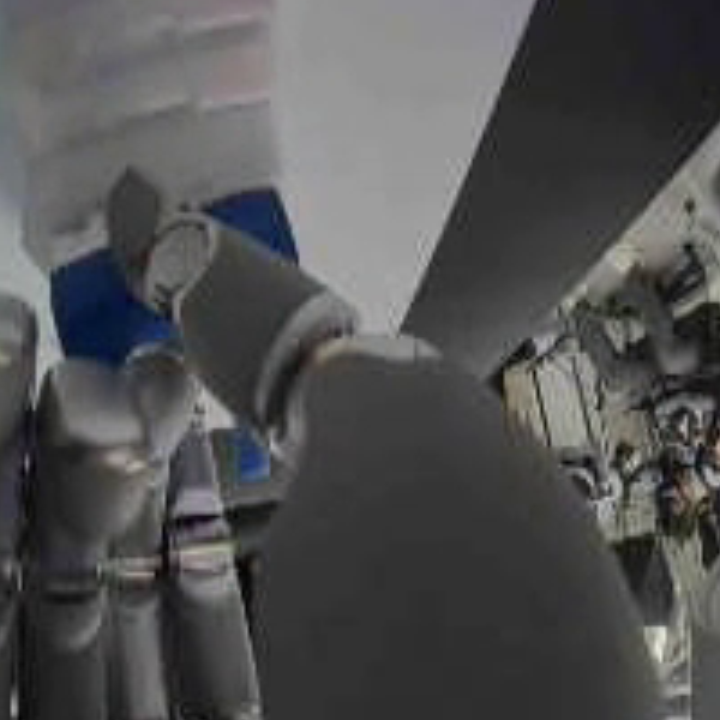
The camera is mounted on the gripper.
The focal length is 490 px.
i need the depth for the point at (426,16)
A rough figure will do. around 109mm
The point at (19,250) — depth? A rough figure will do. around 124mm
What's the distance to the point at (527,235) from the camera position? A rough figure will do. around 210mm
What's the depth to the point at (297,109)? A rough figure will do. around 122mm
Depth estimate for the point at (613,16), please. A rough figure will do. around 119mm
